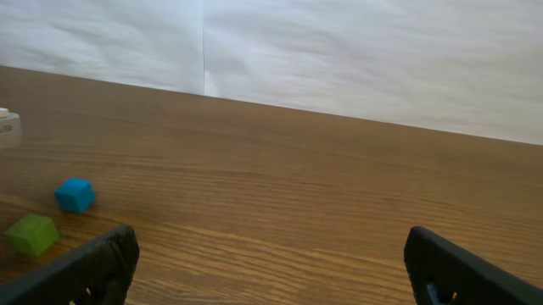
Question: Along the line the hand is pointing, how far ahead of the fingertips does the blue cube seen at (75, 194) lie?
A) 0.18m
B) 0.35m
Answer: A) 0.18m

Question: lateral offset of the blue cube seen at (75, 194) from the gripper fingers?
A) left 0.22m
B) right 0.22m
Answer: A) left 0.22m

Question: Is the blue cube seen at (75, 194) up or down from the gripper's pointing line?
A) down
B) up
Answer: A) down

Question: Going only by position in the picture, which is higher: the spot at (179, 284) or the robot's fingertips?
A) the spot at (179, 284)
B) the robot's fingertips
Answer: B) the robot's fingertips

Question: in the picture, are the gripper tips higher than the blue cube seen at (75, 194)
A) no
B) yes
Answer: A) no

